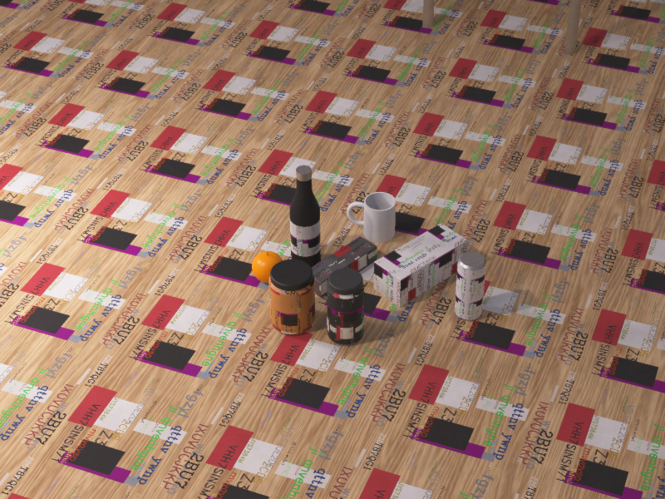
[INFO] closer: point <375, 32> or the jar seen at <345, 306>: the jar seen at <345, 306>
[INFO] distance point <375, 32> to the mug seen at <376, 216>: 2.9 feet
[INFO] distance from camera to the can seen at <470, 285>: 7.9 feet
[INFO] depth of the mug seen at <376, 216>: 8.6 feet
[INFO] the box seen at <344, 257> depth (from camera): 8.4 feet
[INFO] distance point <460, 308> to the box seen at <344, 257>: 0.9 feet
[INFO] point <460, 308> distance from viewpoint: 8.0 feet
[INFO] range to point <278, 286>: 7.7 feet
